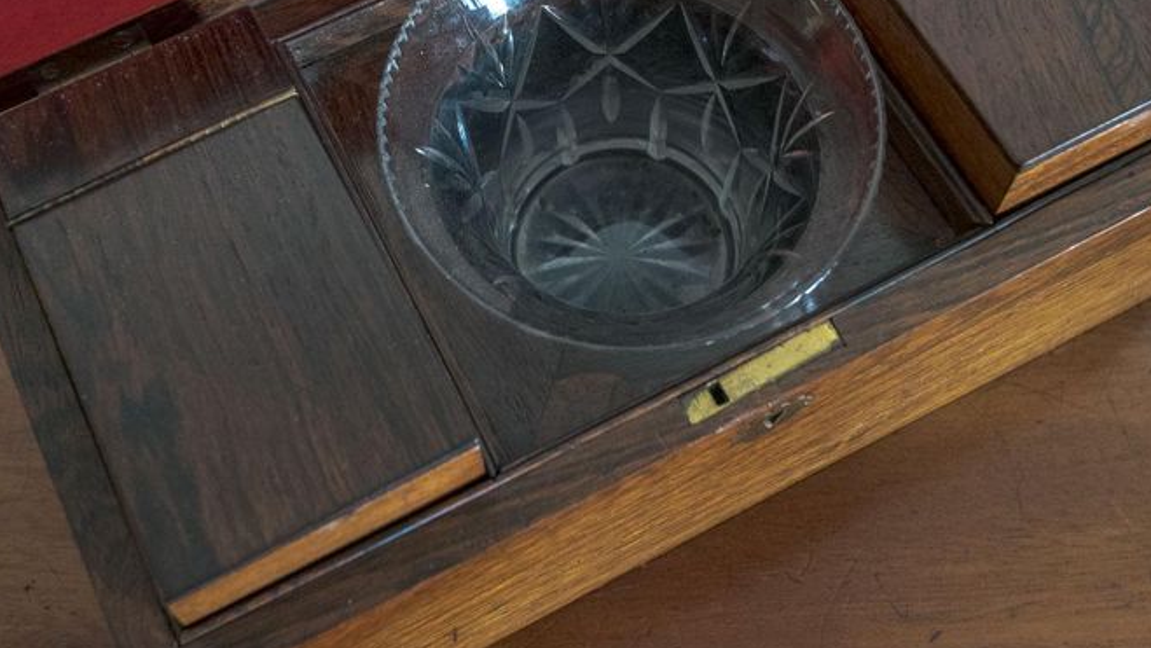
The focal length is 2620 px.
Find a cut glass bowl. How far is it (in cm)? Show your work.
Position in the image: (631, 128)
Opposite edges: (379, 103), (882, 149)
Apparent size = √((882 − 379)² + (149 − 103)²) = 505 px
True size ≈ 11.5 cm
Distance from the camera = focal length × true size / apparent size = 2620 × 11.5 / 505 = 59.7 cm
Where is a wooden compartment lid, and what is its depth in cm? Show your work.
Position in the image: (224, 317)
Opposite edges: (109, 70), (334, 547)
Apparent size = √((334 − 109)² + (547 − 70)²) = 527 px
True size ≈ 11.1 cm
Distance from the camera = focal length × true size / apparent size = 2620 × 11.1 / 527 = 55.2 cm
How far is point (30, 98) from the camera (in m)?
0.59
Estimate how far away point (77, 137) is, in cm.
57.3
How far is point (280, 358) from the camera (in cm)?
54.6
